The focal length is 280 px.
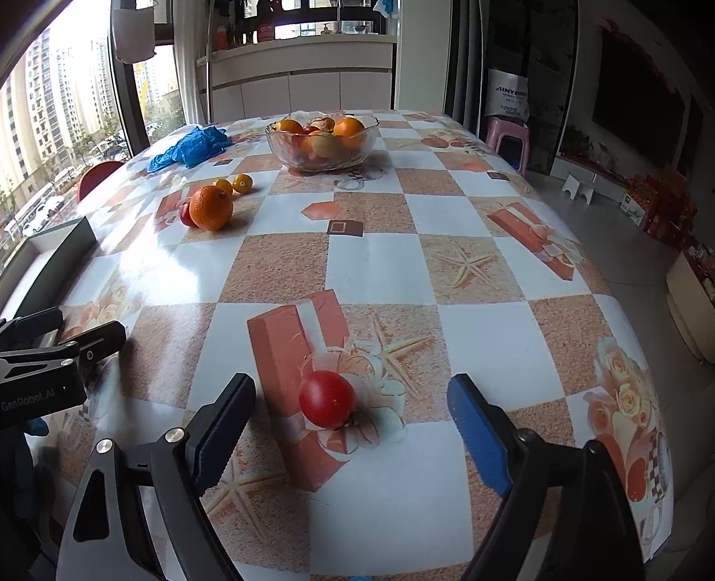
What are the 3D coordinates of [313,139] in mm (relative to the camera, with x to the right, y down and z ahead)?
(-40, -141, 227)

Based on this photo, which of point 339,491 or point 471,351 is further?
point 471,351

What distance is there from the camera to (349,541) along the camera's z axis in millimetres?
70

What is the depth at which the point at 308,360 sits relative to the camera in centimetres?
12.5

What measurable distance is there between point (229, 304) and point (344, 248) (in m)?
0.081

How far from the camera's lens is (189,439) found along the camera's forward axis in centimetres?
6.1

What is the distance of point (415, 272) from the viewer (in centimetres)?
16.7

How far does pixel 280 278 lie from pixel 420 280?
83 mm

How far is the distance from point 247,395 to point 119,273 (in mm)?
180

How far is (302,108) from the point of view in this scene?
1317 millimetres

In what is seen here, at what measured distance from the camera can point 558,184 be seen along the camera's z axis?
1.725 metres

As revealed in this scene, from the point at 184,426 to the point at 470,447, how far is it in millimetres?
120

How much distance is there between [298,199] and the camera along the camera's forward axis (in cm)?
22.8

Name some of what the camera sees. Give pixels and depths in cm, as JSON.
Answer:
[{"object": "red tomato", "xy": [328, 398], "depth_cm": 9.3}]

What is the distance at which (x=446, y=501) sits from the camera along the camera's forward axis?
0.080 meters

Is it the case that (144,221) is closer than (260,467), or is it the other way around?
(260,467)

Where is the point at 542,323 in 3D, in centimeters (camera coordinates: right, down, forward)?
(11.0, 1.8, 13.6)

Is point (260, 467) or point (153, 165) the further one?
point (153, 165)
